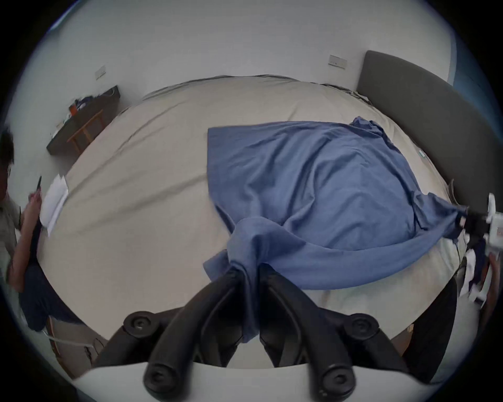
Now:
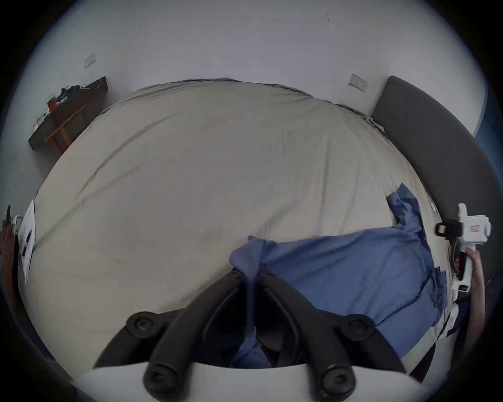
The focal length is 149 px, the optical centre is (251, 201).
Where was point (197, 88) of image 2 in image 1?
[200, 85]
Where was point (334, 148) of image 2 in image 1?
[305, 107]
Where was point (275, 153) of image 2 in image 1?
[256, 111]
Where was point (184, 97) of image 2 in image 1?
[190, 92]
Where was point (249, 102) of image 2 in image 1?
[241, 89]
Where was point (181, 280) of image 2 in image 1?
[193, 165]
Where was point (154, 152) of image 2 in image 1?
[176, 121]
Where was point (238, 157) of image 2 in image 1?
[231, 115]
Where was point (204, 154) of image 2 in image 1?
[209, 117]
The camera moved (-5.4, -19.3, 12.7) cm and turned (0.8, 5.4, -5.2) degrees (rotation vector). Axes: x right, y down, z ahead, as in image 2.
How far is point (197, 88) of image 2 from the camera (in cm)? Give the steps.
In image 1: (200, 85)
Lens distortion: too large to triangulate
Depth ≈ 61.8 cm
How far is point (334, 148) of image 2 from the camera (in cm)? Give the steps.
In image 1: (305, 107)
Lens distortion: too large to triangulate
Depth ≈ 40.9 cm
